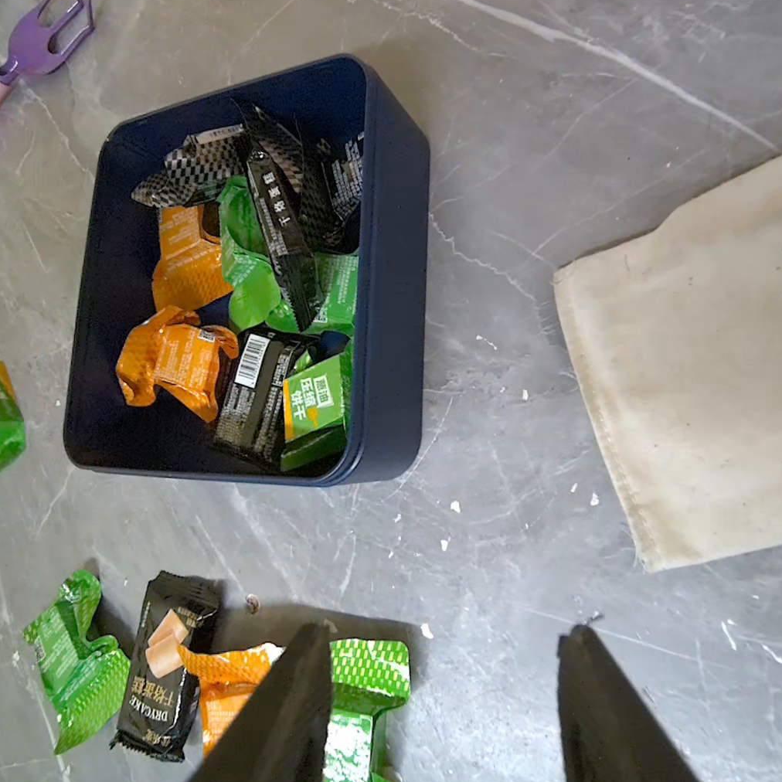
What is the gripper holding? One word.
Nothing
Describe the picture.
An open gripper is above a grey marbled surface with a dark blue box of green, orange and black snack packets, more packets lying outside it, a beige cloth item on the right and part of a purple utensil in the top left corner.
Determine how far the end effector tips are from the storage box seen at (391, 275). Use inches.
6.9 inches
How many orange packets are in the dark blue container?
Two orange packets
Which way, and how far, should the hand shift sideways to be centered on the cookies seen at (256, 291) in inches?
Left by 3.9 inches
